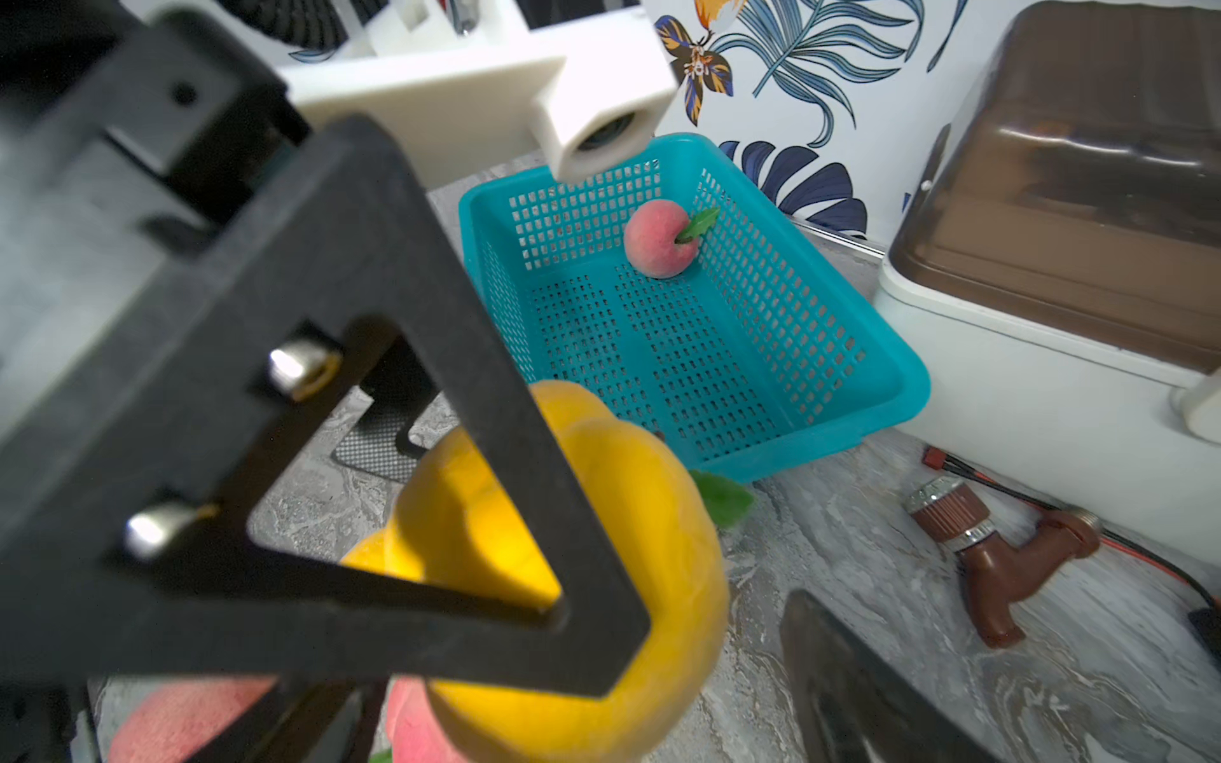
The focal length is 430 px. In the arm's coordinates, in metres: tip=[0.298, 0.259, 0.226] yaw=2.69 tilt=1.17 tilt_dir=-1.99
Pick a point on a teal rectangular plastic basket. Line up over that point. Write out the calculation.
Teal rectangular plastic basket: pixel (892, 396)
Spot straight below the gripper: (623, 709)
Gap right in the image ≈ 0.168 m
Gap up in the image ≈ 0.133 m
Image right, in the arm's axes = (cos(yaw), sin(yaw)) = (cos(2.69), sin(2.69)) = (-0.900, 0.436)
Image up, in the arm's axes = (-sin(yaw), cos(yaw)) = (-0.436, -0.900)
Move = gap right × image right + gap up × image up = 0.168 × (-0.900, 0.436) + 0.133 × (-0.436, -0.900) = (-0.209, -0.046) m
Goal = tip + move = (0.298, 0.259) + (-0.209, -0.046) = (0.089, 0.213) m
Length of the move = √((-0.209)² + (-0.046)²) = 0.214 m
Lined up before moving (within 0.02 m)? 0.214 ≥ 0.02, so no
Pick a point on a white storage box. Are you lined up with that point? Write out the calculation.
White storage box: pixel (1024, 409)
Spot straight below the gripper: (623, 709)
Gap right in the image ≈ 0.248 m
Gap up in the image ≈ 0.129 m
Image right, in the arm's axes = (cos(yaw), sin(yaw)) = (cos(2.69), sin(2.69)) = (-0.900, 0.436)
Image up, in the arm's axes = (-sin(yaw), cos(yaw)) = (-0.436, -0.900)
Move = gap right × image right + gap up × image up = 0.248 × (-0.900, 0.436) + 0.129 × (-0.436, -0.900) = (-0.279, -0.008) m
Goal = tip + move = (0.298, 0.259) + (-0.279, -0.008) = (0.019, 0.251) m
Length of the move = √((-0.279)² + (-0.008)²) = 0.279 m
Lined up (within 0.02 m)? 0.279 ≥ 0.02, so no
